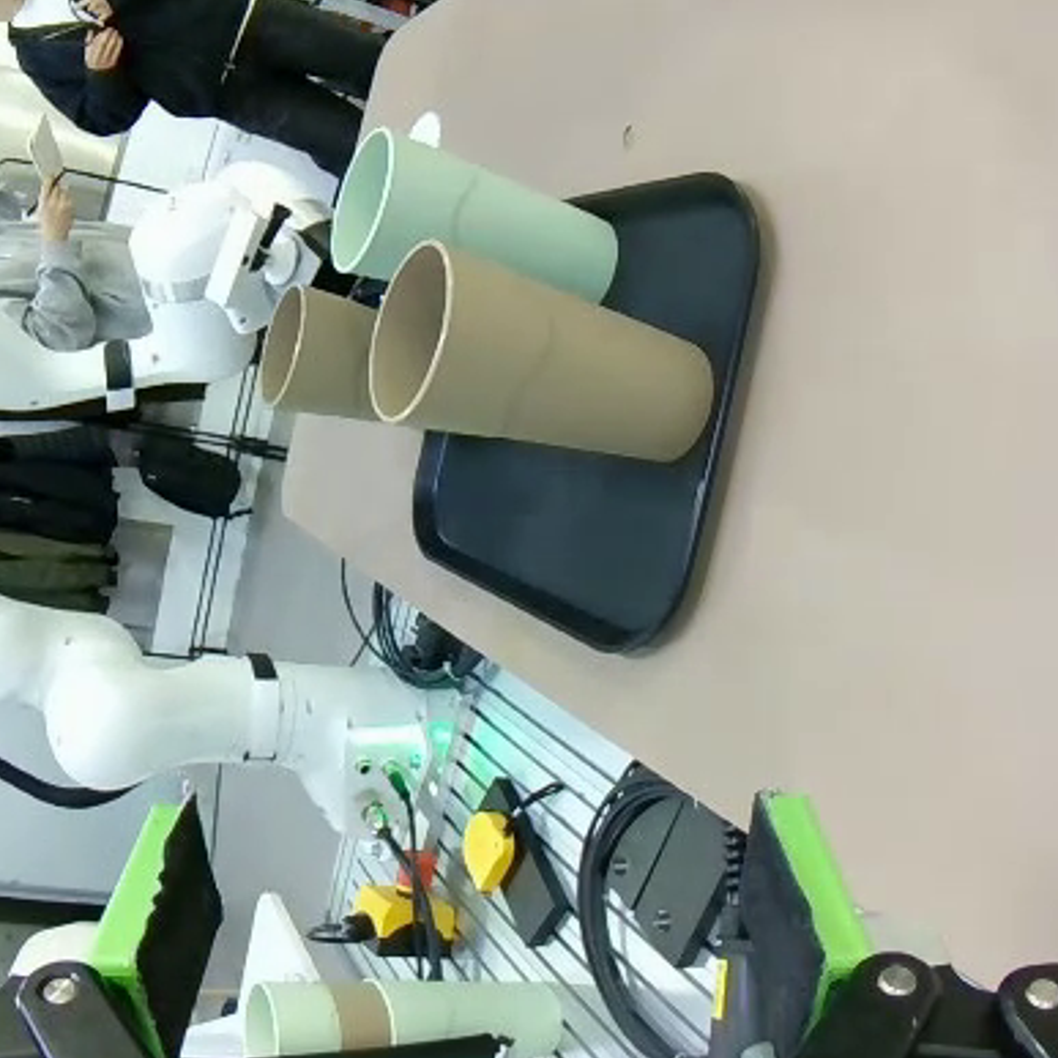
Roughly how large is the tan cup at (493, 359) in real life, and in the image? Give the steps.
Physical size ≈ 17.2 cm
Edge pixels: (377, 319), (700, 432)
Size in pixels = √((700 - 377)² + (432 - 319)²) = 342 px
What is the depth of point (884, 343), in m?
0.395
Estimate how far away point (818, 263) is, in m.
0.435
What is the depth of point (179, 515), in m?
4.372
